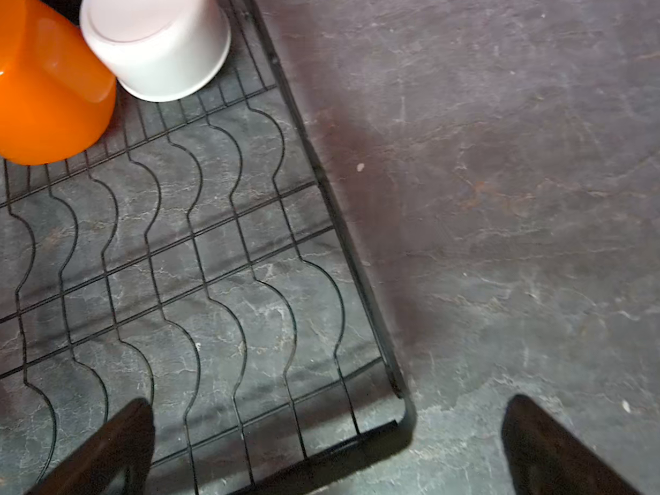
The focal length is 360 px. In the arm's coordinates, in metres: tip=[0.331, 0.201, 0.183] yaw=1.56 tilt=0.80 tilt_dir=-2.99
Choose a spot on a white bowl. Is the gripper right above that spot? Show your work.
White bowl: pixel (155, 22)
Spot straight below the gripper: (359, 369)
Gap right in the picture ≈ -0.135 m
Gap up in the picture ≈ 0.226 m
Picture right, in the arm's axes = (cos(yaw), sin(yaw)) = (cos(1.56), sin(1.56)) = (0.011, 1.000)
Picture up, in the arm's axes = (-sin(yaw), cos(yaw)) = (-1.000, 0.011)
Move = gap right · picture right + gap up · picture up = -0.135 · (0.011, 1.000) + 0.226 · (-1.000, 0.011) = (-0.227, -0.133) m
Target = tip + move = (0.331, 0.201) + (-0.227, -0.133) = (0.104, 0.068) m
Length of the move = √((-0.227)² + (-0.133)²) = 0.263 m
Lined up (within 0.02 m)? 0.263 ≥ 0.02, so no
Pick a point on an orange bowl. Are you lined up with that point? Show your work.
Orange bowl: pixel (10, 73)
Spot straight below the gripper: (359, 369)
Gap right in the picture ≈ -0.218 m
Gap up in the picture ≈ 0.177 m
Picture right, in the arm's axes = (cos(yaw), sin(yaw)) = (cos(1.56), sin(1.56)) = (0.011, 1.000)
Picture up, in the arm's axes = (-sin(yaw), cos(yaw)) = (-1.000, 0.011)
Move = gap right · picture right + gap up · picture up = -0.218 · (0.011, 1.000) + 0.177 · (-1.000, 0.011) = (-0.179, -0.216) m
Target = tip + move = (0.331, 0.201) + (-0.179, -0.216) = (0.152, -0.015) m
Length of the move = √((-0.179)² + (-0.216)²) = 0.281 m
Lined up (within 0.02 m)? 0.281 ≥ 0.02, so no
